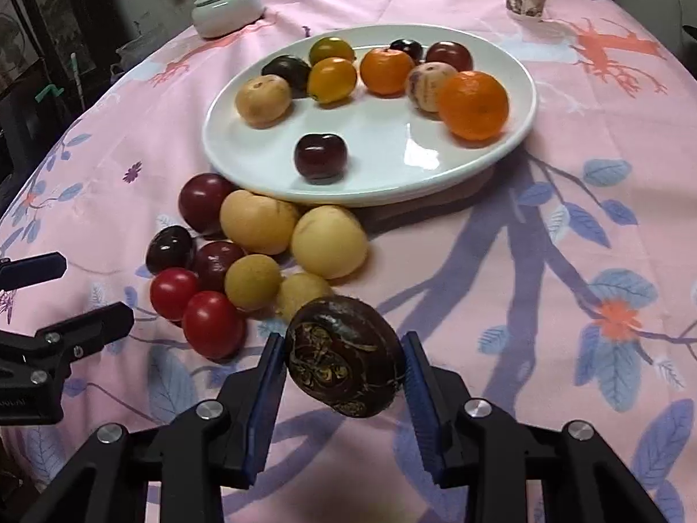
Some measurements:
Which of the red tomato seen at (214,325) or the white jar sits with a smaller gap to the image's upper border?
the white jar

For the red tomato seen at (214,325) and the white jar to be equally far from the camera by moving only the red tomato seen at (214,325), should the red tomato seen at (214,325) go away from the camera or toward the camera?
away from the camera

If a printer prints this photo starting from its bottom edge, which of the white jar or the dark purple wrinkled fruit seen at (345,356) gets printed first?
the dark purple wrinkled fruit

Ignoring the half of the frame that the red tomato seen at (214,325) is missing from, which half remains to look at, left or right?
left

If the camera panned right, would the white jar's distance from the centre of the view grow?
yes

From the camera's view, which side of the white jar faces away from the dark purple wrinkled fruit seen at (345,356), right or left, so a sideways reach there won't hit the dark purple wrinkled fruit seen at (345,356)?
left

